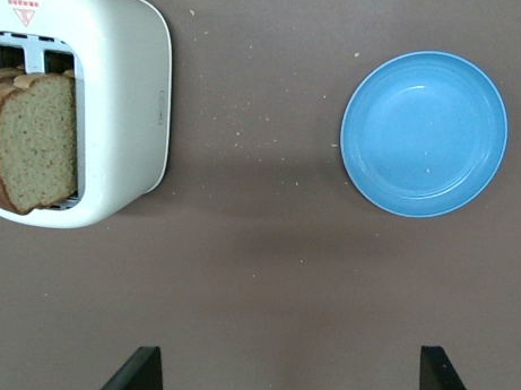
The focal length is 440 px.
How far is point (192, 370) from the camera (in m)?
0.637
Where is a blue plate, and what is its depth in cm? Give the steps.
Location: (425, 135)
Edge pixels: (385, 210), (461, 59)
Apparent size = sqrt((461 - 385)^2 + (210 - 59)^2) = 169 px
Actual size: about 19.9 cm
Depth = focal length * actual size / apparent size = 440 * 19.9 / 169 = 51.8 cm
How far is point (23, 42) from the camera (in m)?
0.363
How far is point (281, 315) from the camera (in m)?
0.612
